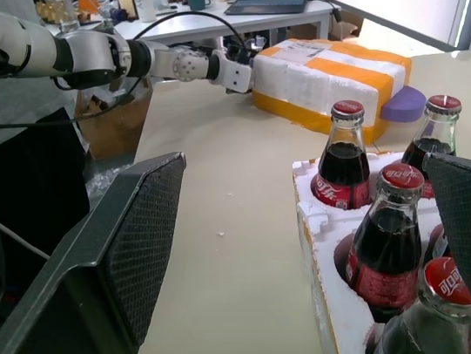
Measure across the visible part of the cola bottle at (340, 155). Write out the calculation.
Actual size ≈ 10.0 cm
Endpoints: (340, 101), (340, 207)
Size in pixels = 207 − 101 = 106 px
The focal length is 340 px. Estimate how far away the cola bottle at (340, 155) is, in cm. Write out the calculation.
Depth = focal length × actual size ÷ size in pixels = 340 × 10.0 ÷ 106 = 32.1 cm
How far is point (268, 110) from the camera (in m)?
0.670
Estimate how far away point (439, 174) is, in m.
0.095
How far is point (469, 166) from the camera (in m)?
0.082
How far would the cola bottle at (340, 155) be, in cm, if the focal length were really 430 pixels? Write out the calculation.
Depth = focal length × actual size ÷ size in pixels = 430 × 10.0 ÷ 106 = 40.6 cm
